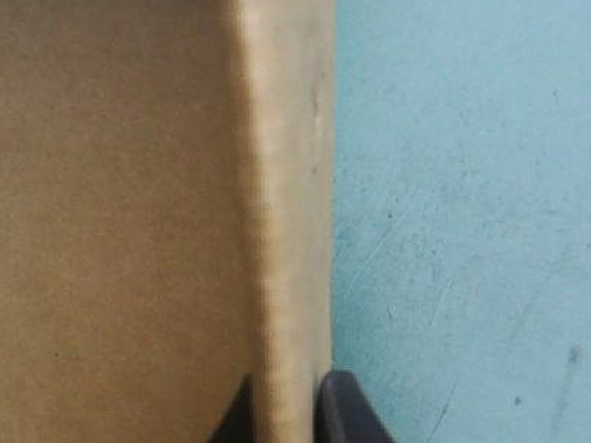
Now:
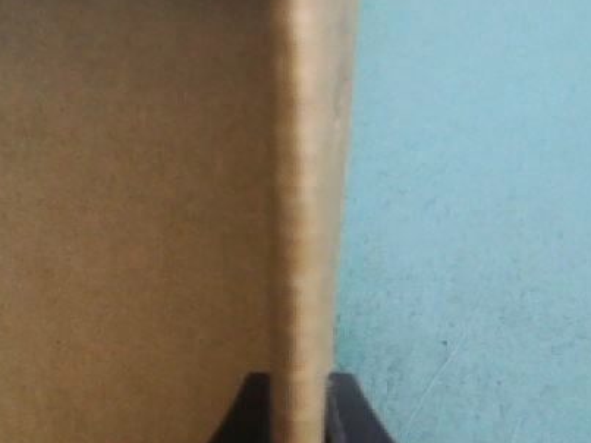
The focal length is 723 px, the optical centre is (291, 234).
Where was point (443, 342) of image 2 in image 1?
[387, 215]
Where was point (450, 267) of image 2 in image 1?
[400, 150]
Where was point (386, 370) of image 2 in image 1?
[334, 237]
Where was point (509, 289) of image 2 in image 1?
[451, 171]
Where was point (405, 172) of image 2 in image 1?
[367, 61]
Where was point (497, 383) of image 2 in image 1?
[432, 252]
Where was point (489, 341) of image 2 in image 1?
[428, 215]
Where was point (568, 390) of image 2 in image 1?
[494, 261]
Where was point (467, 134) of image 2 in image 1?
[427, 28]
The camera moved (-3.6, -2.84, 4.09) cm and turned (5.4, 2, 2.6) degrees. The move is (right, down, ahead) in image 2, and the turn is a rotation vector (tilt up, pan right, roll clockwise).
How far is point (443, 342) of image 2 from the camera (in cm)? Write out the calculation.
Same point in image 1: (387, 215)
Lens distortion: small
Without the rotation = (387, 215) rotated by (-5.4, -2, -2.6) degrees = (362, 279)
Shift in x = 362 - 443 = -81 px
Pixels from centre = 362 - 291 = 71 px
Depth = (focal length · move right - pixels from centre · move ahead) / shift = (723 · (-3.6) - 71 · 4.09) / (-81) = (-2602.8 - 290.39) / (-81) = -2893.19 / (-81) = 35.7 cm
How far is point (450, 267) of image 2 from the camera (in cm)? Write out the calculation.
Same point in image 1: (400, 150)
Lens distortion: small
Without the rotation = (400, 150) rotated by (-5.4, -2, -2.6) degrees = (371, 214)
Shift in x = 371 - 450 = -79 px
Pixels from centre = 371 - 291 = 80 px
Depth = (focal length · move right - pixels from centre · move ahead) / shift = (723 · (-3.6) - 80 · 4.09) / (-79) = (-2602.8 - 327.2) / (-79) = -2930 / (-79) = 37.1 cm
